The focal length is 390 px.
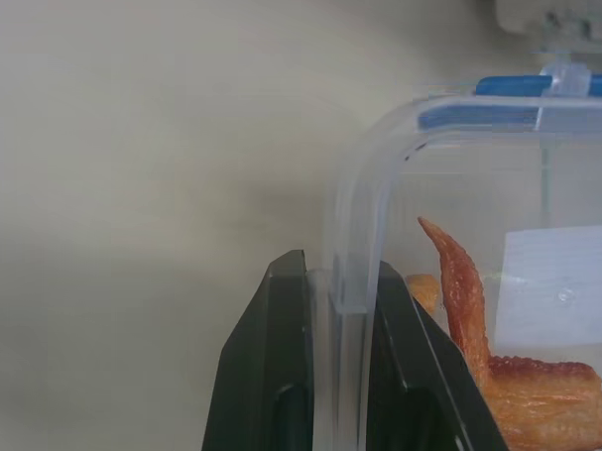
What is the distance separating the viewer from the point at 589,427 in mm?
108

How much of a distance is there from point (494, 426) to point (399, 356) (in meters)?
0.016

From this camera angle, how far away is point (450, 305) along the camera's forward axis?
104 mm

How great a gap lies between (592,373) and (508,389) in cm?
2.7

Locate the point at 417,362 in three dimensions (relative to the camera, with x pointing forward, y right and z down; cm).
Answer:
(6.3, 1.9, 2.2)

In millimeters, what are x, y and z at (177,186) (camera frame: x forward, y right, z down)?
(154, -49, -15)

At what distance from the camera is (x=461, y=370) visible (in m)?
0.064

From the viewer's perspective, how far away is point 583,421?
108 mm

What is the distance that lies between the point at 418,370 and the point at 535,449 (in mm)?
80

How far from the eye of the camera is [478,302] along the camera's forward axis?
0.108 m

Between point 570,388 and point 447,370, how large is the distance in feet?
0.252

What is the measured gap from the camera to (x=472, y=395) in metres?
0.060

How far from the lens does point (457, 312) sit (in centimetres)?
10.6

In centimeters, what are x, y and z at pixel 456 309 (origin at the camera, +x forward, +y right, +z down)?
(10.5, 4.2, 2.3)

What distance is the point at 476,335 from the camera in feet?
0.363

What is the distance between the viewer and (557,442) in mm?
107

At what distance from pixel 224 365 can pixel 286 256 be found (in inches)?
1.31
